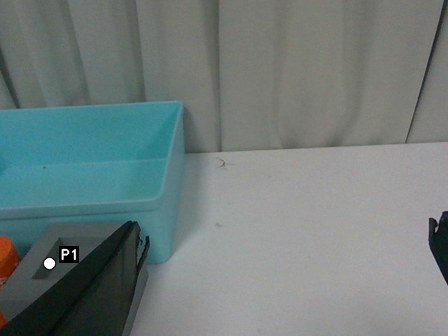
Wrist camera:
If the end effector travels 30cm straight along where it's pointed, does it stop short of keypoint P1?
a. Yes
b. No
b
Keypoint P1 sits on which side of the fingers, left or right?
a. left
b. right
a
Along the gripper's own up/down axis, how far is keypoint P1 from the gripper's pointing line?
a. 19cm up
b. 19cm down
b
